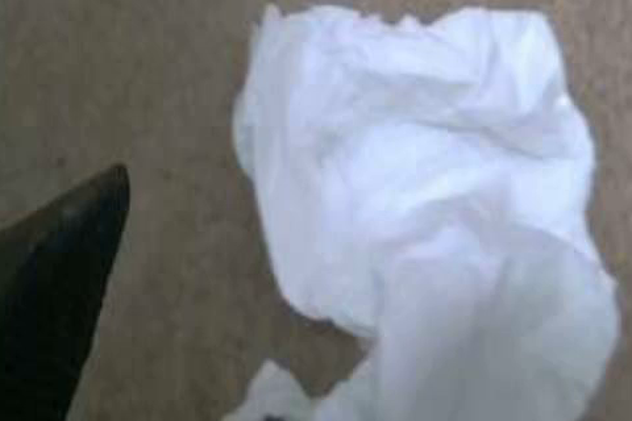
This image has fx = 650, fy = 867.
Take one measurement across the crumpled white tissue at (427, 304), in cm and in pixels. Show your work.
Real span ≈ 7.1 cm
Opposite edges: (283, 296), (619, 316)
Span in pixels = √((619 - 283)² + (316 - 296)²) = 337 px
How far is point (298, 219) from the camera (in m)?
0.140
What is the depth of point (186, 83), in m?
0.154
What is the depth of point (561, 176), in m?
0.149
